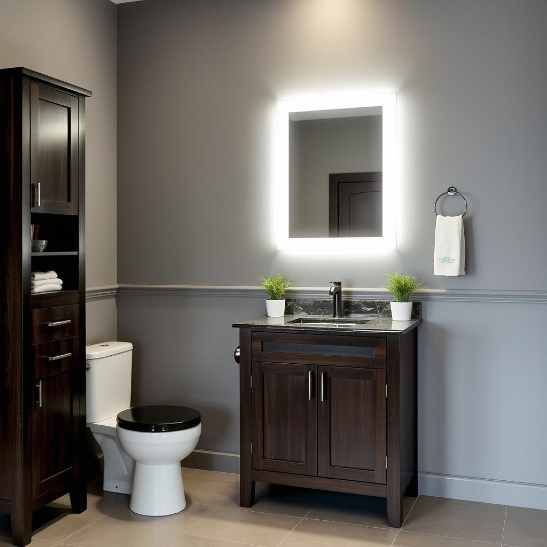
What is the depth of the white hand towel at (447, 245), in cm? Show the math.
Edge pixels: (450, 216), (449, 276)
Physical span ≈ 28.4 cm
Span in the image = sqrt((450 - 449)^2 + (276 - 216)^2) = 60 px
Focal length ≈ 630 px
Depth = focal length * physical span / span in the image = 630 * 28.4 / 60 = 298.2 cm
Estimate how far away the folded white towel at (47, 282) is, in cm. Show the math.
Edge pixels: (31, 283), (62, 281)
Physical span ≈ 13.0 cm
Span in the image = sqrt((62 - 31)^2 + (283 - 281)^2) = 31 px
Depth = focal length * physical span / span in the image = 630 * 13.0 / 31 = 264.2 cm
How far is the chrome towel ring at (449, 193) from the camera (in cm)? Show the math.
Edge pixels: (433, 205), (468, 205)
Physical span ≈ 16.9 cm
Span in the image = 468 - 433 = 35 px
Depth = focal length * physical span / span in the image = 630 * 16.9 / 35 = 304.2 cm
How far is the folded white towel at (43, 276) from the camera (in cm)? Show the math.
Edge pixels: (31, 276), (57, 274)
Physical span ≈ 11.0 cm
Span in the image = sqrt((57 - 31)^2 + (276 - 274)^2) = 26 px
Depth = focal length * physical span / span in the image = 630 * 11.0 / 26 = 266.5 cm
